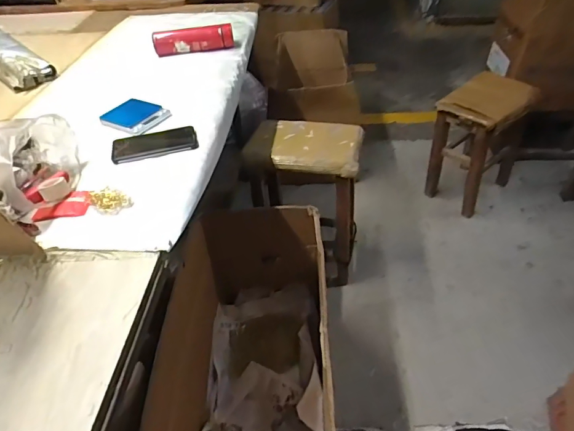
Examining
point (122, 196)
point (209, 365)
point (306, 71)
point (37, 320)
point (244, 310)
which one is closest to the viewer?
point (37, 320)

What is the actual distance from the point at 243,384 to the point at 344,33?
1629 mm

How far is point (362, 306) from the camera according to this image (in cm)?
143.7

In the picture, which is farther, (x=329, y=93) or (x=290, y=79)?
(x=290, y=79)

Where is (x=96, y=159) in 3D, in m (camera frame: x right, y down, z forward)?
(-0.369, -0.109, 0.757)

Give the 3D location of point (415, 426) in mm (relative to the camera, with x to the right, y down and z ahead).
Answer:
(364, 596, 1114)

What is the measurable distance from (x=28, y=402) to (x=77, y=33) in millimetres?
1322

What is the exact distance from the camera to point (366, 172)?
2.16 m

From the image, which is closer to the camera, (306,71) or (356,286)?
(356,286)

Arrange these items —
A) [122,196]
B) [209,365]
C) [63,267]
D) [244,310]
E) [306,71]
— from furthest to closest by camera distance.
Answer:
[306,71]
[244,310]
[209,365]
[122,196]
[63,267]

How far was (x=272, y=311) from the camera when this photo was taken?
1.34 meters

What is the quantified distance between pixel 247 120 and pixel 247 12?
64.1cm

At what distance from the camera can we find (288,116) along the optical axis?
5.411ft

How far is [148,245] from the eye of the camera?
58.3cm

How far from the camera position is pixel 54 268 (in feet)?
1.87

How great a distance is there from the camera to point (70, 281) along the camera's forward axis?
0.55 meters

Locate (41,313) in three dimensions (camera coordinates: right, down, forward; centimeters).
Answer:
(-32.6, 12.9, 51.9)

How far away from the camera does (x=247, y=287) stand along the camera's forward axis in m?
1.32

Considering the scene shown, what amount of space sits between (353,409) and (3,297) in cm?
91.9

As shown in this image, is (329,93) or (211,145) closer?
(211,145)

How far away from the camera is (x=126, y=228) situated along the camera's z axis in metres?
0.62

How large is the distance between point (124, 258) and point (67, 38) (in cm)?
113.3

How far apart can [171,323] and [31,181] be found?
15.21 inches
